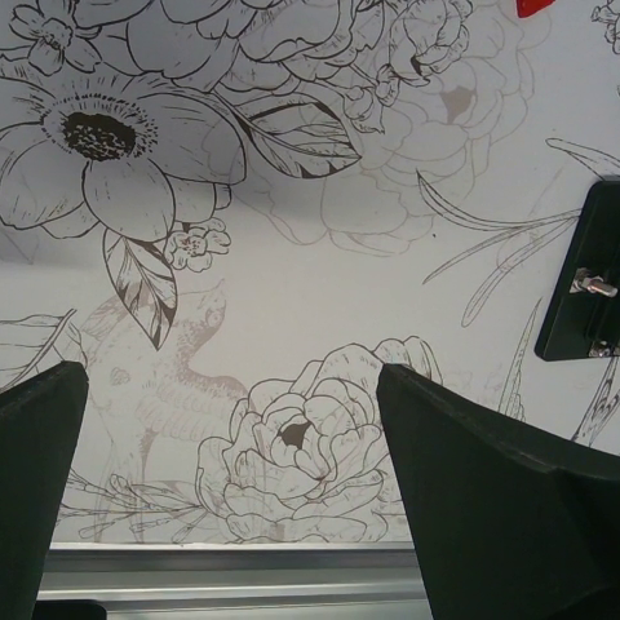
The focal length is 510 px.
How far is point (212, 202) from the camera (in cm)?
18.3
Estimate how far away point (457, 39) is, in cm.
17.6
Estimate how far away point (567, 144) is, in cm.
20.2
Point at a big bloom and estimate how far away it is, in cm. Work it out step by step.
Position in the image: (75, 149)
Endpoints: (66, 236), (102, 65)
Size in pixels = √((102 − 66)² + (236 − 65)²) = 175 px
Physical size ≈ 5.7 cm
Depth = focal length × physical size / size in pixels = 510 × 5.7 / 175 = 16.6 cm
